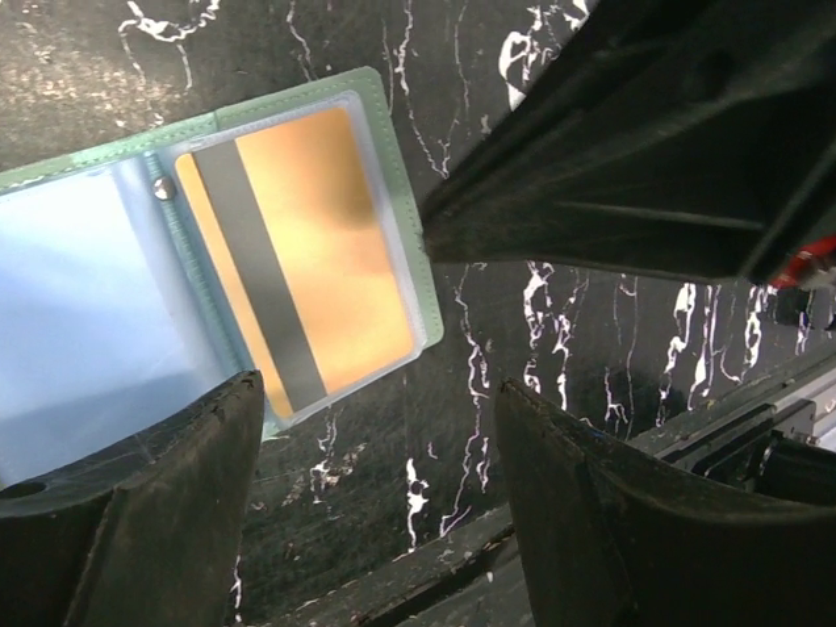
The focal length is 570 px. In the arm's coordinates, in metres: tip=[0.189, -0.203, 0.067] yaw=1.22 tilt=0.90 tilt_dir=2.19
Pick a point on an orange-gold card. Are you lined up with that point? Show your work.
Orange-gold card: at (274, 184)
Going straight down, the gripper lands at: (302, 357)
Gap right in the picture ≈ -0.010 m
Gap up in the picture ≈ 0.054 m
Picture right, in the arm's axes = (cos(yaw), sin(yaw)) = (cos(1.22), sin(1.22)) = (0.344, 0.939)
Picture up, in the arm's axes = (-sin(yaw), cos(yaw)) = (-0.939, 0.344)
Move = gap right × picture right + gap up × picture up = -0.010 × (0.344, 0.939) + 0.054 × (-0.939, 0.344) = (-0.054, 0.009) m
Goal = tip + move = (0.189, -0.203) + (-0.054, 0.009) = (0.135, -0.194) m
Length of the move = √((-0.054)² + 0.009²) = 0.055 m
Lined up (within 0.02 m)? 0.055 ≥ 0.02, so no
